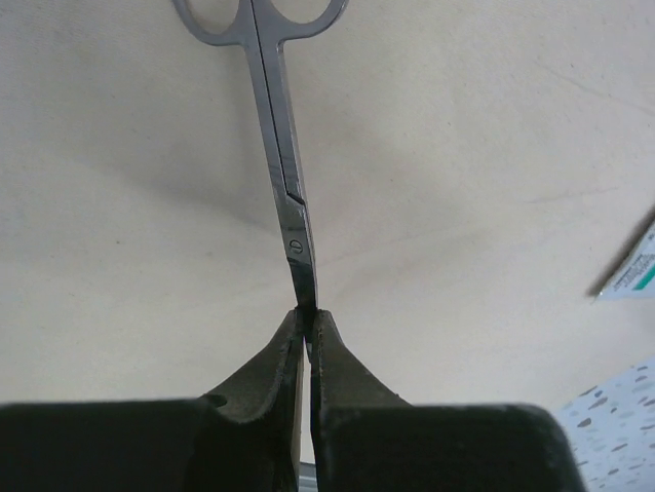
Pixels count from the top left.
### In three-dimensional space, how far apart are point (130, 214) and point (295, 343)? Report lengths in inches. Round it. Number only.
3

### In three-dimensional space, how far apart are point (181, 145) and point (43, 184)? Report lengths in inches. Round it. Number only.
2

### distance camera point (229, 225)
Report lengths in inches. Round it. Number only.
6

